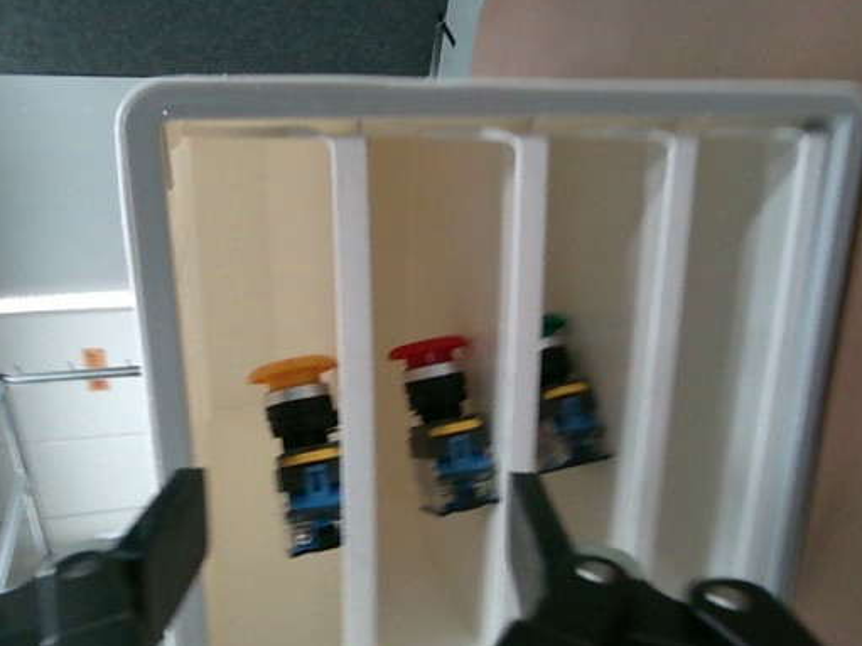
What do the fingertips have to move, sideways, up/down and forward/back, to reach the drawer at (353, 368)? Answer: 0.5 cm left, 2.2 cm up and 7.1 cm forward
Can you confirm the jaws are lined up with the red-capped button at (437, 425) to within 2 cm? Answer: Nope
